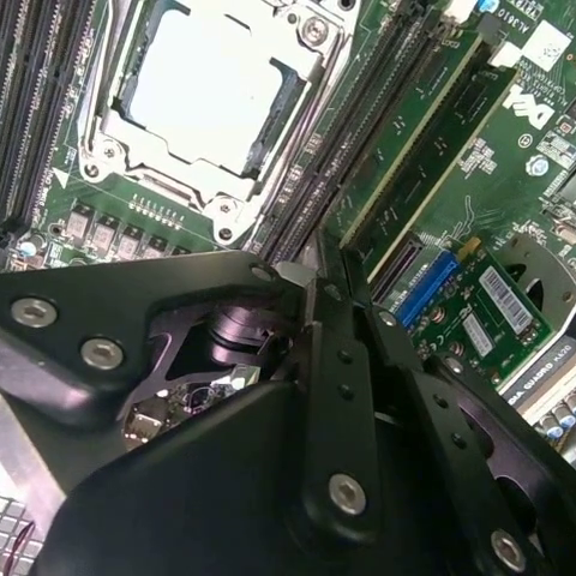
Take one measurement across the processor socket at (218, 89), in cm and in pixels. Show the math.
True span ≈ 7.0 cm
Opposite edges: (119, 42), (310, 133)
Apparent span = √((310 - 119)² + (133 - 42)²) = 212 px
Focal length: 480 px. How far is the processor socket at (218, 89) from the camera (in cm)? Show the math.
Depth = focal length · true span / apparent span = 480 · 7.0 / 212 = 15.8 cm
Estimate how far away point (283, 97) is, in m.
0.163
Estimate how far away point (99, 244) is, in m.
0.189
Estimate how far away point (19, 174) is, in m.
0.180
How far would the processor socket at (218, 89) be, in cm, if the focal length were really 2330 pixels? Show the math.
Depth = focal length · true span / apparent span = 2330 · 7.0 / 212 = 76.9 cm
